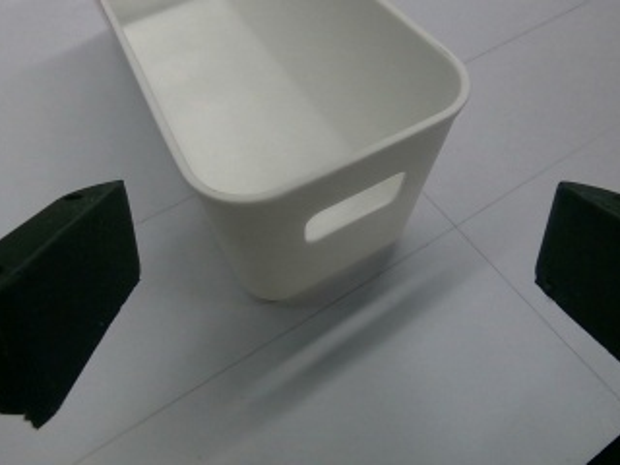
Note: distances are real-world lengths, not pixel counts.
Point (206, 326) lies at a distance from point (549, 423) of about 151 mm.
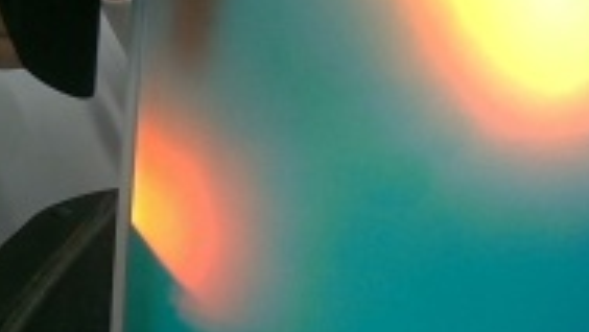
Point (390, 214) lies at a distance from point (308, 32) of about 24 mm.
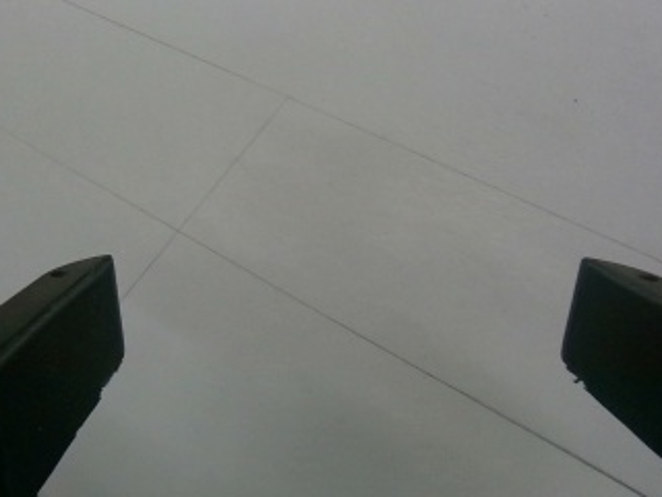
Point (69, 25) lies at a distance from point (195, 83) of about 96 mm.
